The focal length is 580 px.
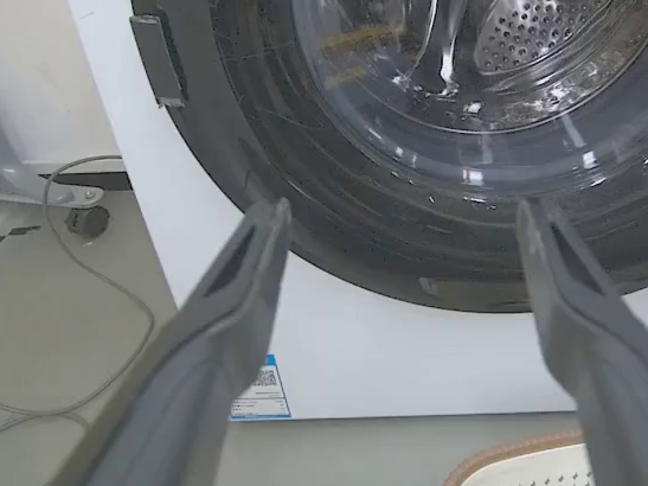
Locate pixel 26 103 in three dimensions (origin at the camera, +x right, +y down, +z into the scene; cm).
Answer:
(-53.1, -25.2, 109.5)

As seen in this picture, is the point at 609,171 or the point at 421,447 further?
the point at 421,447

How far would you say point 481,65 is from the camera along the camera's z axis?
1.431 feet

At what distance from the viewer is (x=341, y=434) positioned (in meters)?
0.690

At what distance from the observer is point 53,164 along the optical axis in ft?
3.843

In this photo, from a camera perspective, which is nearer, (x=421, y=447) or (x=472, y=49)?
(x=472, y=49)

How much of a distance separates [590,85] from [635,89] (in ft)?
0.115

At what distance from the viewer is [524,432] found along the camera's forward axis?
63.5 cm

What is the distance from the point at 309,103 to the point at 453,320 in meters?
0.252

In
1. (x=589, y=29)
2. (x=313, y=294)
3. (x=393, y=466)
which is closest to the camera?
(x=589, y=29)

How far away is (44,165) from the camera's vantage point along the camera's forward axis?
1173 mm

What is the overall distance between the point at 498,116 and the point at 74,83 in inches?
33.71

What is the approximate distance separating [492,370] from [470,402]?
0.192 feet

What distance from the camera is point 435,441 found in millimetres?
656

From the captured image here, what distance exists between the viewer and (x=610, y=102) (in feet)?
1.399

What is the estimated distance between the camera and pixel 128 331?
89.0cm

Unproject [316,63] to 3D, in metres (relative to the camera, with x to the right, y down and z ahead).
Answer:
(-0.007, -0.133, 0.426)

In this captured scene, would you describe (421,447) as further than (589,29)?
Yes

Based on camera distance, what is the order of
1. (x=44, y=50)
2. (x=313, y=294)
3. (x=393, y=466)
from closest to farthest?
(x=313, y=294) → (x=393, y=466) → (x=44, y=50)

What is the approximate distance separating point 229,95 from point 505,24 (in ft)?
0.692

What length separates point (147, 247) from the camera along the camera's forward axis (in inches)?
41.13

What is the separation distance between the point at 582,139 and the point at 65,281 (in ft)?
2.789

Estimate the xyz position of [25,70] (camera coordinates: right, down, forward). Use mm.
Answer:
(-516, -301, 1052)
